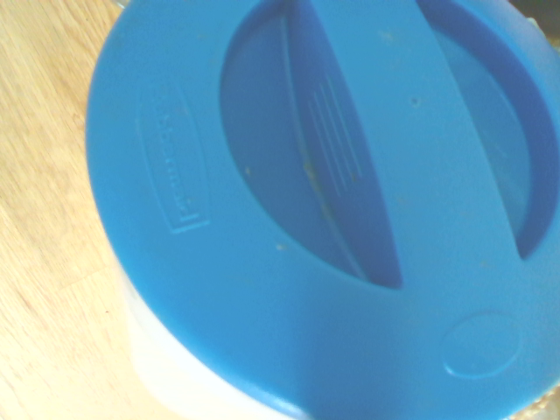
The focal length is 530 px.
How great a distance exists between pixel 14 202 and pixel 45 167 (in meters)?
0.027

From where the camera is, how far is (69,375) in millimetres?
360

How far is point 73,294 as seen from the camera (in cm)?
34.2

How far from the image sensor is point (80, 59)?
0.974 feet

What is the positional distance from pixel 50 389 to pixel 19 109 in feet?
0.613

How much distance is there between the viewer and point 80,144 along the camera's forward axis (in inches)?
12.30

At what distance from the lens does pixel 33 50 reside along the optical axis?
0.942ft

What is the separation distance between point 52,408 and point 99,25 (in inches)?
9.90

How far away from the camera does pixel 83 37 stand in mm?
294

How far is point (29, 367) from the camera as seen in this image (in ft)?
1.135

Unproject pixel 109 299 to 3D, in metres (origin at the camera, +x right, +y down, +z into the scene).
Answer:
(-0.113, 0.062, 0.353)

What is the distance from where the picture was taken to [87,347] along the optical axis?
35.9 centimetres

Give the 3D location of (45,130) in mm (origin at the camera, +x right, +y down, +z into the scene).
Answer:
(-133, -42, 303)

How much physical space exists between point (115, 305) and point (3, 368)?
7.7 centimetres

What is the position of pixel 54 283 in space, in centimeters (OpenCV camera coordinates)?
(-14.2, 4.9, 33.5)

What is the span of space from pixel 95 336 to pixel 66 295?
0.124ft

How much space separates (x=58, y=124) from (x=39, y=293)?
10.8 centimetres

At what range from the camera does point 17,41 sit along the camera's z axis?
11.14 inches
